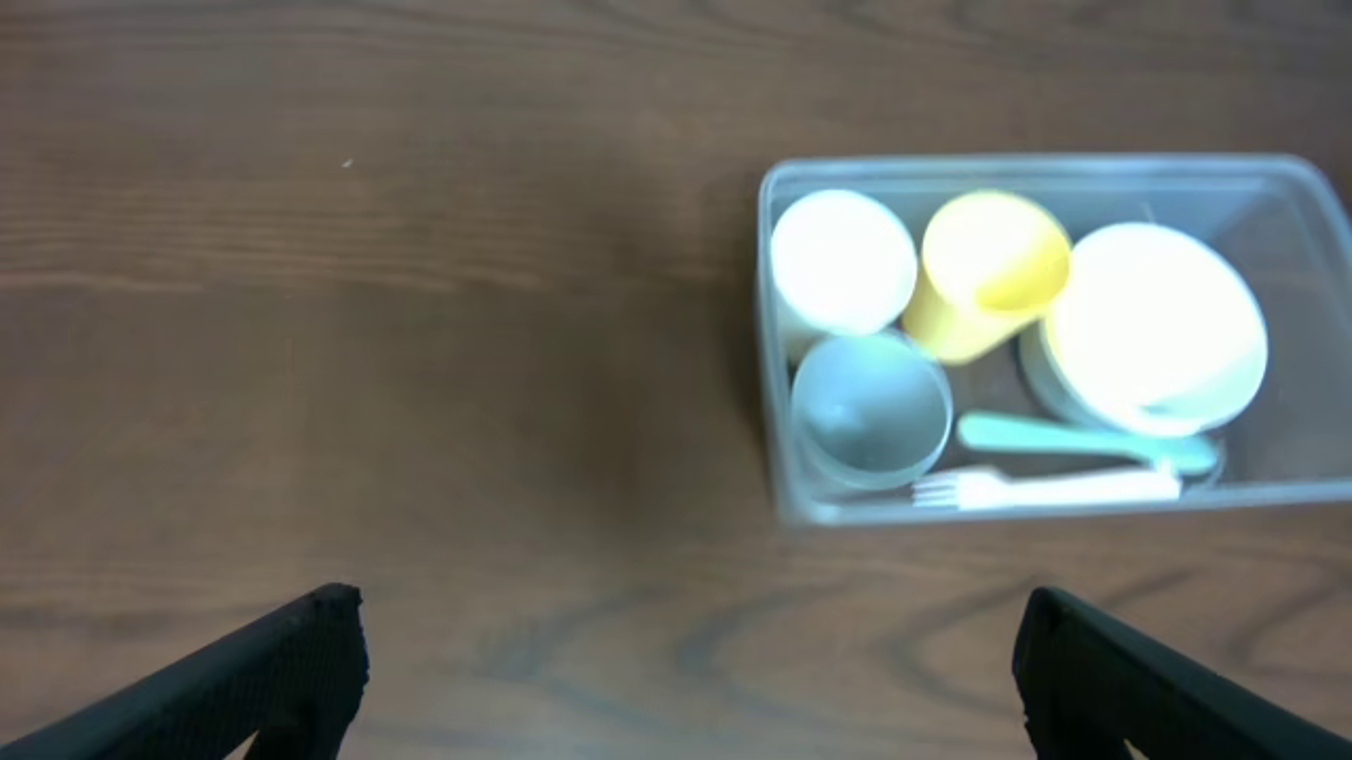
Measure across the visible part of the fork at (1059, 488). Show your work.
Real span ≈ 15.8 cm
Opposite edges: (915, 488), (1179, 488)
Span in pixels = 1179 − 915 = 264 px
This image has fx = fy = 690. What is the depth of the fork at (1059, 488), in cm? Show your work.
Distance = focal length × real span / span in pixels = 690 × 15.8 / 264 = 41.3 cm
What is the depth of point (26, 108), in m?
0.461
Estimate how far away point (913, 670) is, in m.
0.368
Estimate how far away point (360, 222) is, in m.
0.444
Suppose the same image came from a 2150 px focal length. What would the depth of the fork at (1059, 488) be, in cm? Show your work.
Distance = focal length × real span / span in pixels = 2150 × 15.8 / 264 = 128.7 cm
